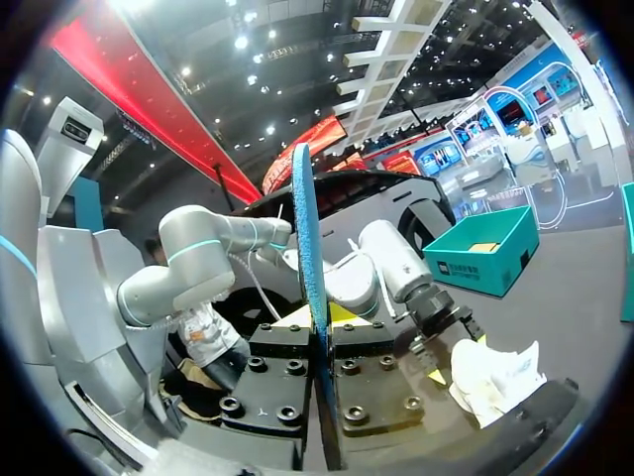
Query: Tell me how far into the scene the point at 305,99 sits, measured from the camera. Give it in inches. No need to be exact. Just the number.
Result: 230
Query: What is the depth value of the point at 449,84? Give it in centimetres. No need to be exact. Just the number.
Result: 615
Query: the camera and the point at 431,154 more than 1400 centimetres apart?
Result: Nope
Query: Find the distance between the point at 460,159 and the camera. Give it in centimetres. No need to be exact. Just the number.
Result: 590
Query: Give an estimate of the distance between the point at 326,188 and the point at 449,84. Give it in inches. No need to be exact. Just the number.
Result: 333
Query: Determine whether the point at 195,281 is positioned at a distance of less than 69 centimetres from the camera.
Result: Yep
